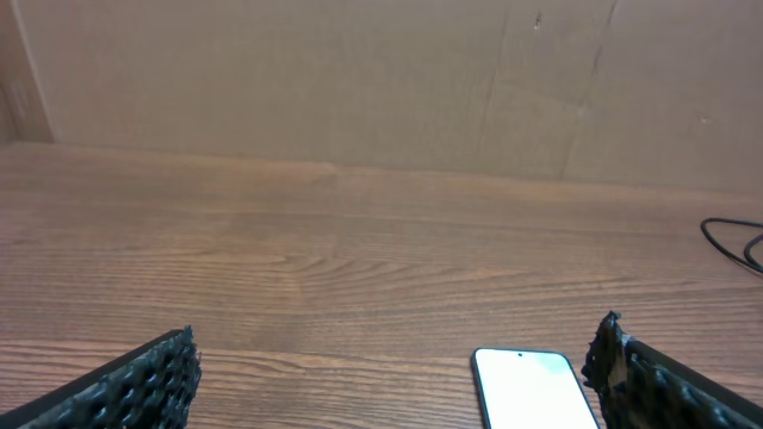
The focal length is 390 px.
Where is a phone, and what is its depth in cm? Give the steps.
Pixel: (528, 386)
Edge pixels: (477, 388), (581, 388)
Size in pixels = 581 − 477 = 104 px
Actual size ≈ 7.8 cm
Depth = focal length × actual size ÷ size in pixels = 390 × 7.8 ÷ 104 = 29.2 cm
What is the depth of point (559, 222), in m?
0.51
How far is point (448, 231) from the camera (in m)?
0.47
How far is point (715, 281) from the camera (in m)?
0.42
